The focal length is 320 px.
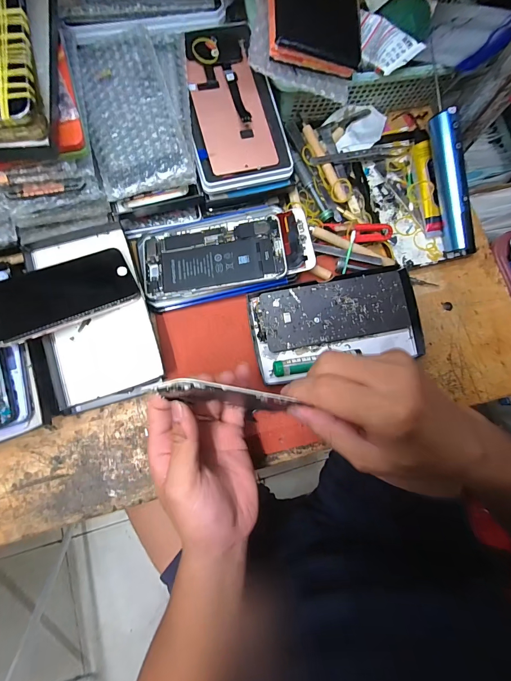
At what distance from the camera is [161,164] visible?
0.30 m

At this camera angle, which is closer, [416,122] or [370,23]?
[370,23]

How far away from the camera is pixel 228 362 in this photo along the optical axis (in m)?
0.35

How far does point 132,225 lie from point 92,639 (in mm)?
1088

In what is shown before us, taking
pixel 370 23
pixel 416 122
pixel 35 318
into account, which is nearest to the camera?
pixel 35 318

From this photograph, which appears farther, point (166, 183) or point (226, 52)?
point (226, 52)

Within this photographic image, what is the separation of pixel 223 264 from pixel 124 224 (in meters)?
0.12

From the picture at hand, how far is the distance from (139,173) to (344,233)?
22.6 centimetres

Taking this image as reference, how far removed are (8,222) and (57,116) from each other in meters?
0.12

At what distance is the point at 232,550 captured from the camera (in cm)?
25.1

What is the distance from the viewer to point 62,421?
1.082 feet

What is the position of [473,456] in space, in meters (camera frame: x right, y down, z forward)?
(0.148, 0.079, 0.216)

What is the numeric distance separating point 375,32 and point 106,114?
0.976 feet

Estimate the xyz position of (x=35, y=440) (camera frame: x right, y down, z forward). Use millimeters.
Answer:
(-225, 103, 325)

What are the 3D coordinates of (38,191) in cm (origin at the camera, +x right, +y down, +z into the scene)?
(-19.9, -13.7, 29.2)

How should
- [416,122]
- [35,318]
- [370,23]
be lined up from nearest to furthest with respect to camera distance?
[35,318] < [370,23] < [416,122]

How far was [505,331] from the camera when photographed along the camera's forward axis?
37.6 cm

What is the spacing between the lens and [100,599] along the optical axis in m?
0.88

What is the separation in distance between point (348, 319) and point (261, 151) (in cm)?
20.3

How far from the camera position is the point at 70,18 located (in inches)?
12.54

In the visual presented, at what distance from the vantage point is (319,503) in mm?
512

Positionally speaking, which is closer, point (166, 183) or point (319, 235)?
point (166, 183)

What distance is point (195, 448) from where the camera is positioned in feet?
0.77
